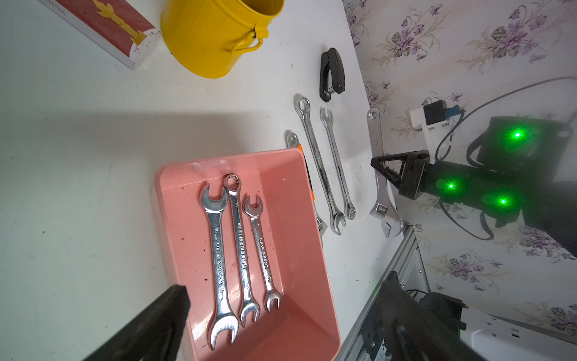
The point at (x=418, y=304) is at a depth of 8 centimeters.
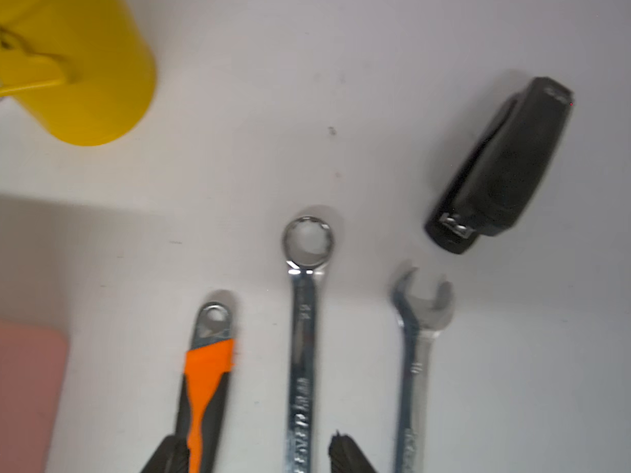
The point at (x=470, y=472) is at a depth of 22 centimeters.
